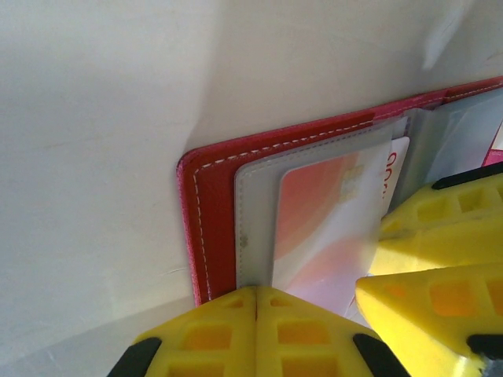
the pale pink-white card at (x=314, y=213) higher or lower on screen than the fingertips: higher
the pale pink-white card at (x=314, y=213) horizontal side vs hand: right
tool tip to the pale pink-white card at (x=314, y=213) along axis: 0.01 meters
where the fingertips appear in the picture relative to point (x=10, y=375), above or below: above
